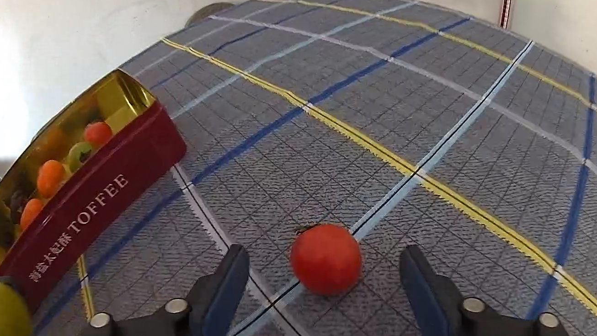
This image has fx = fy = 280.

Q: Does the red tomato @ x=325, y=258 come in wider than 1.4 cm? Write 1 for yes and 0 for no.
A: 1
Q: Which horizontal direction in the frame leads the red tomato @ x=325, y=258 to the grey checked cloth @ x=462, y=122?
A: right
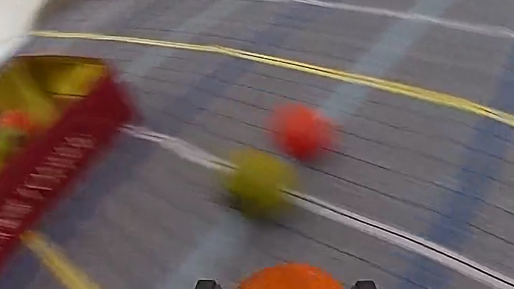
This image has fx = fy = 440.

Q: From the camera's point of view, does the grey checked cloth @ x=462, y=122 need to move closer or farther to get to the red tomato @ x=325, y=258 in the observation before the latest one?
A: closer
